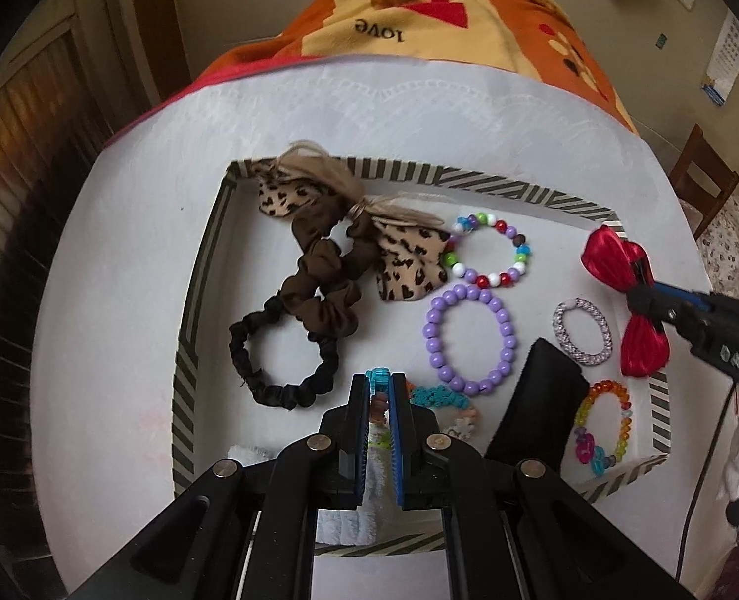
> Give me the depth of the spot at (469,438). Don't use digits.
Sixteen centimetres.
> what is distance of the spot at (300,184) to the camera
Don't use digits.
Eighteen centimetres.
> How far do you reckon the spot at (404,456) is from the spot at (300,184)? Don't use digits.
Seventeen centimetres.
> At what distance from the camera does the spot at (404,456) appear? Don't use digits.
Seven centimetres.
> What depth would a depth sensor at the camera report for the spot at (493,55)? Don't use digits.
Twenty-three centimetres.
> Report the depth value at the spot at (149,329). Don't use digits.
Seventeen centimetres.
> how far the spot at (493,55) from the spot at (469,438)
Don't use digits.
Thirty-six centimetres.
